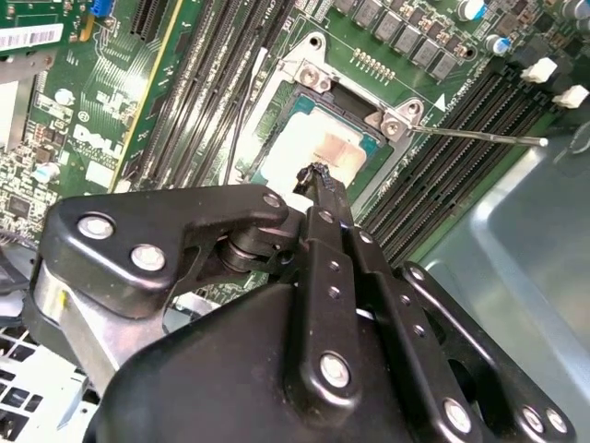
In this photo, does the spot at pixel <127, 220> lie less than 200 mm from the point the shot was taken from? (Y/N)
Y
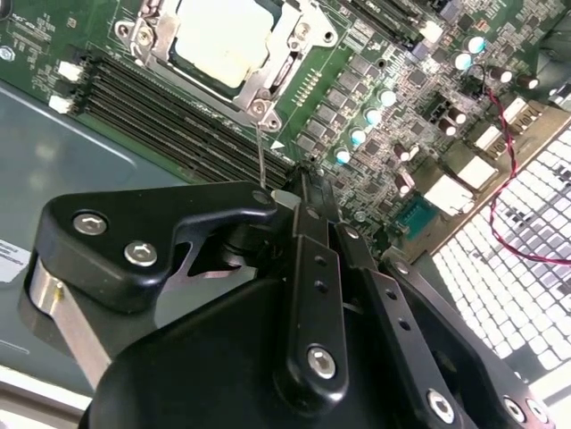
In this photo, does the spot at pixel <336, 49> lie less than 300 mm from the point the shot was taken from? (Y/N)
Y
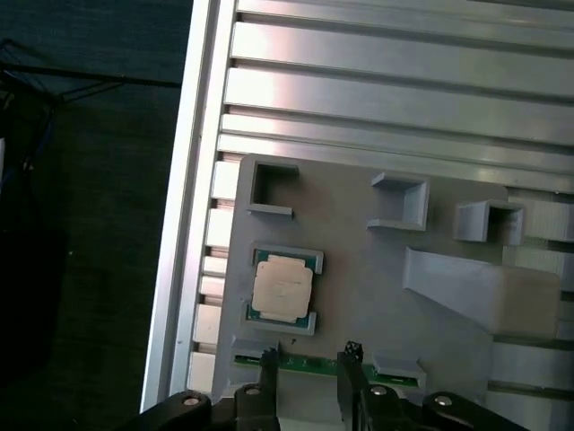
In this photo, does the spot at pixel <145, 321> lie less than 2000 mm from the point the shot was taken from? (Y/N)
Y
